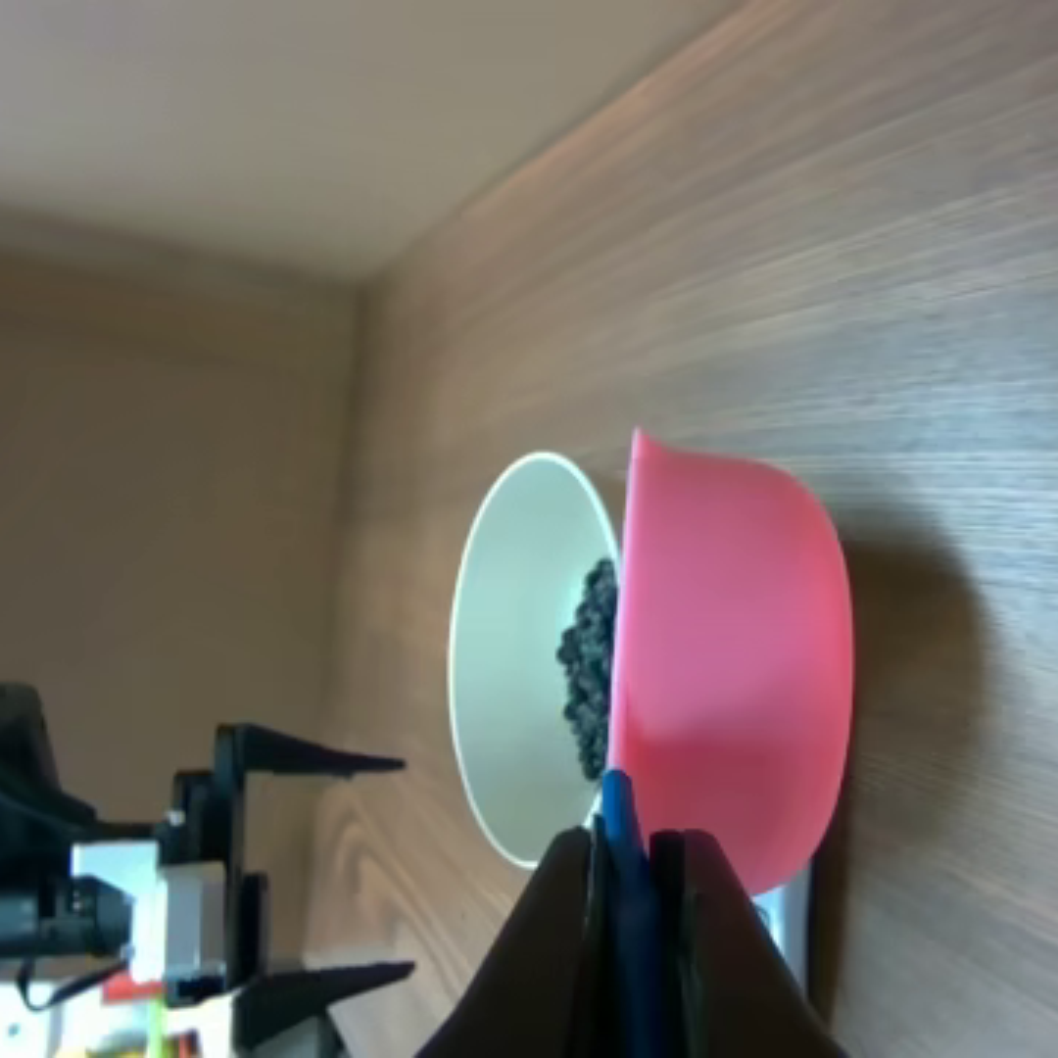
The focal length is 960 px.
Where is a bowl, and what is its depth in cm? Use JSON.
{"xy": [542, 539], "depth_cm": 45.5}
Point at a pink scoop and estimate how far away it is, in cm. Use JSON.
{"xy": [718, 759], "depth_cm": 12.5}
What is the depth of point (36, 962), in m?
0.44
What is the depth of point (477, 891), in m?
0.68
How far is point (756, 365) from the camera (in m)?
0.44
